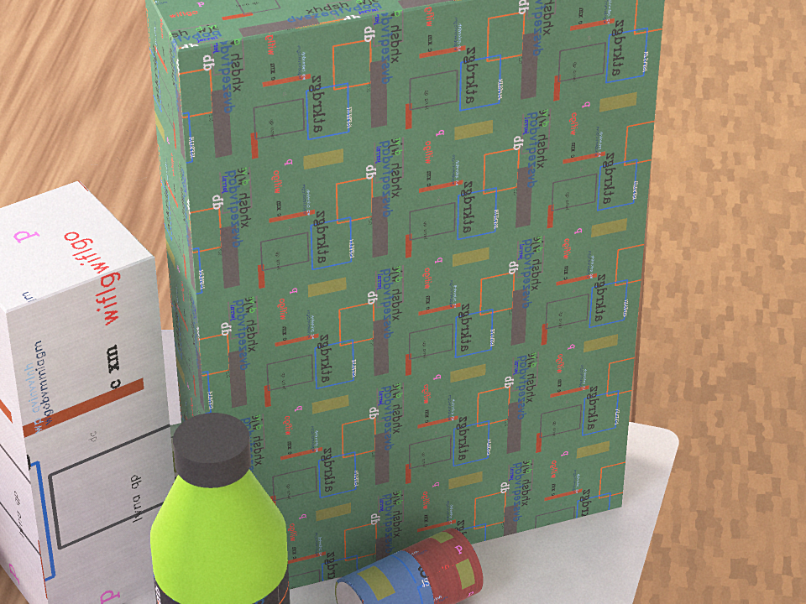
Which one is deeper in the image, the battery @ (417,575) or the bottle @ (217,523)? the battery
From the camera, how far is the surface at (673,490)? about 2269 mm
Can you measure the battery @ (417,575) to the bottle @ (217,523)? about 157 mm
Guess how far the surface at (474,533) is from the lens. about 1016 mm
What distance separates the surface at (30,404) from the camera? about 891 mm
Given the surface at (766,267) and the surface at (150,486), return the one farther from the camera. the surface at (766,267)
